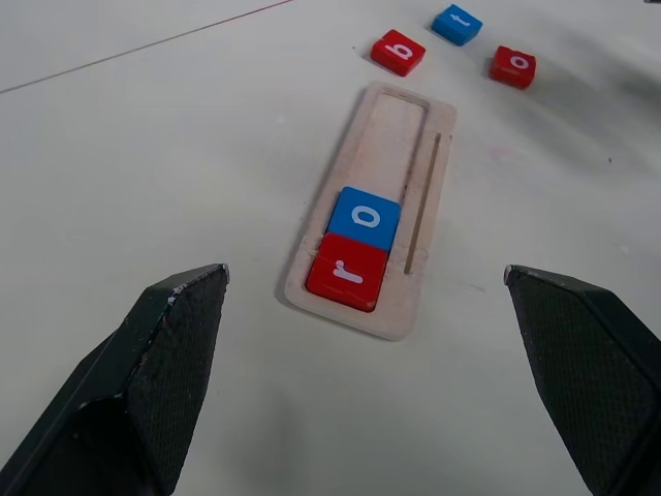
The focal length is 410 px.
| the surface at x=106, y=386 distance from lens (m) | 0.06 |
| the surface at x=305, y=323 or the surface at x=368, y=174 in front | surface at x=305, y=323 |
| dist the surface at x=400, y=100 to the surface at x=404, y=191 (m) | 0.08 |
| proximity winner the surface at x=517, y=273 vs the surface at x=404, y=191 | surface at x=517, y=273 |
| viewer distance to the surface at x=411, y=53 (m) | 0.27 |
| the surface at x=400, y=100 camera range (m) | 0.26 |
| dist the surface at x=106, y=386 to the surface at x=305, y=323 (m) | 0.11 |
